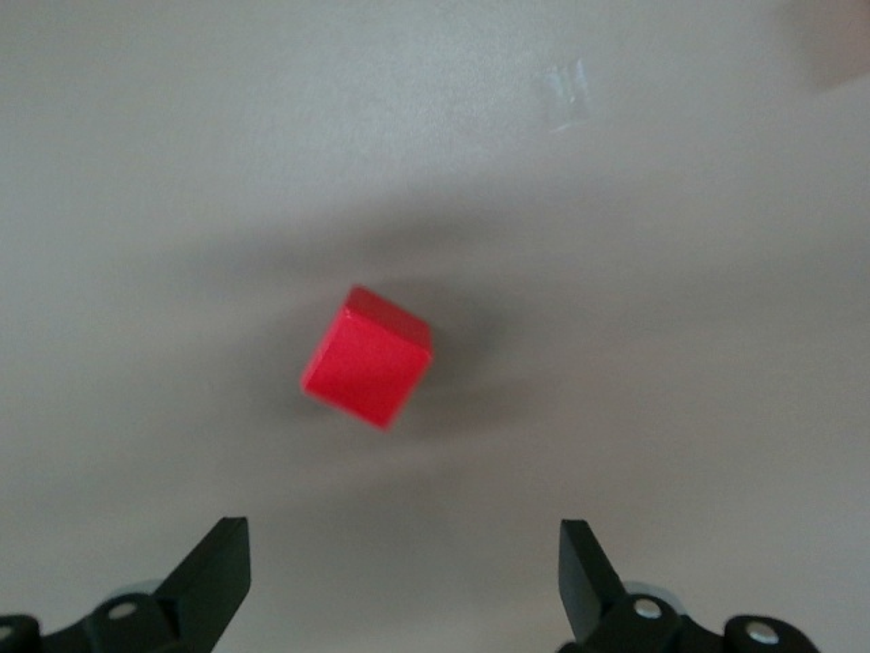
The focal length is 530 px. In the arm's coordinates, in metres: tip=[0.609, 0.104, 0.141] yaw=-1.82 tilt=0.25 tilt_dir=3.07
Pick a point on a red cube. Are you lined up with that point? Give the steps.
Red cube: pixel (367, 366)
Where the gripper would land: (408, 393)
Gap right in the image ≈ -0.019 m
Gap up in the image ≈ 0.015 m
Image right, in the arm's axes = (cos(yaw), sin(yaw)) = (cos(-1.82), sin(-1.82)) = (-0.247, -0.969)
Image up, in the arm's axes = (-sin(yaw), cos(yaw)) = (0.969, -0.247)
Move = gap right * image right + gap up * image up = -0.019 * (-0.247, -0.969) + 0.015 * (0.969, -0.247) = (0.019, 0.015) m
Goal = tip + move = (0.609, 0.104) + (0.019, 0.015) = (0.628, 0.119) m
Distance to move = sqrt(0.019^2 + 0.015^2) = 0.024 m
Lined up (within 0.02 m)? 0.024 >= 0.02, so no
